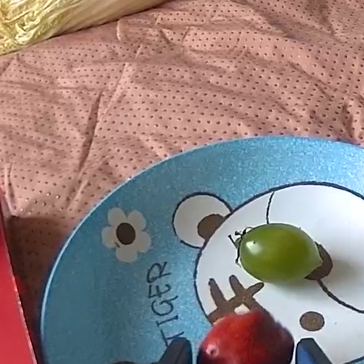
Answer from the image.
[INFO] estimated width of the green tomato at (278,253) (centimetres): 3.7
